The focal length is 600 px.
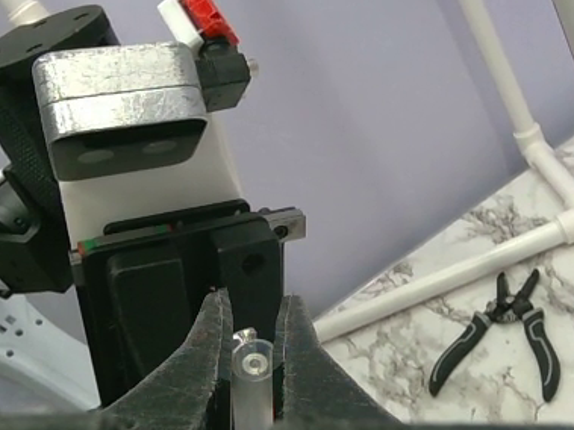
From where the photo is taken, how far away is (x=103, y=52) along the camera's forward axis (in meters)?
0.152

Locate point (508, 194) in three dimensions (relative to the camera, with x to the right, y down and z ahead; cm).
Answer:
(28.4, -2.6, 76.0)

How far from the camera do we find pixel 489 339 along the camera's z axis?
0.583 m

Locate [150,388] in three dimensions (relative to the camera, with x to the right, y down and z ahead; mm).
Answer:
(-20, 26, 88)

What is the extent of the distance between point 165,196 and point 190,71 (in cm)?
5.0

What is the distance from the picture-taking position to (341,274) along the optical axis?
810 mm

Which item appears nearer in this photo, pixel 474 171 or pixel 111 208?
pixel 111 208

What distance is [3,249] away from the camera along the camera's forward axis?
0.296m

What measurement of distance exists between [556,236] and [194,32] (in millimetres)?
547

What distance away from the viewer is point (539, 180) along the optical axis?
2.449ft

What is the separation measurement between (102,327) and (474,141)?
0.703 metres

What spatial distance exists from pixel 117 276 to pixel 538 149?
692 mm

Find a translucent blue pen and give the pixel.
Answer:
(250, 389)

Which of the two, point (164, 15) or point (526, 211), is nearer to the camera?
point (164, 15)

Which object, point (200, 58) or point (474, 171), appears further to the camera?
point (474, 171)

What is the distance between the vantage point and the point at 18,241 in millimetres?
284

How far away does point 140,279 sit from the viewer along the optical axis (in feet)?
0.570

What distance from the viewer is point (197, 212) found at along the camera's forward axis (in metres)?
0.197
